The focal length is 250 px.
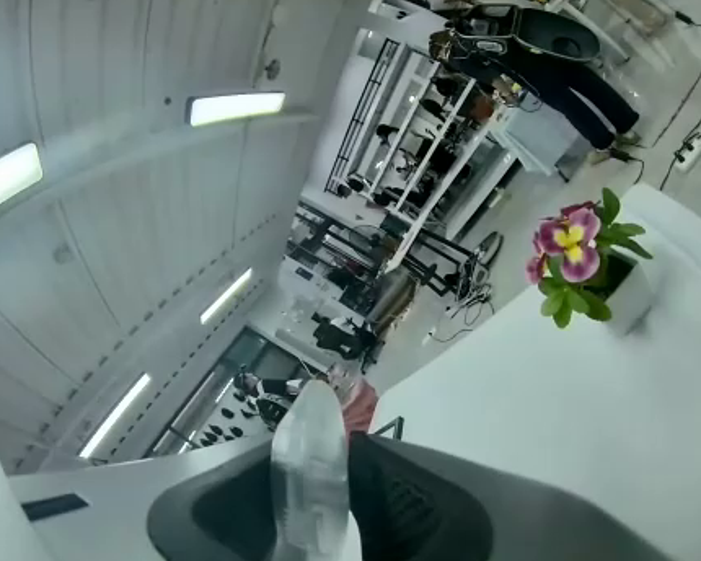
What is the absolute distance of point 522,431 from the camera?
0.275 m

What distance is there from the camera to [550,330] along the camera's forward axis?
14.55 inches

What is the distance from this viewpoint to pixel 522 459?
24.1 centimetres

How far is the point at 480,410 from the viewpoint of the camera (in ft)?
1.281

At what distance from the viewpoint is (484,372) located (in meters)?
0.462

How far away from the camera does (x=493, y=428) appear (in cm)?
33.0

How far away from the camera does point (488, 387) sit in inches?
16.50
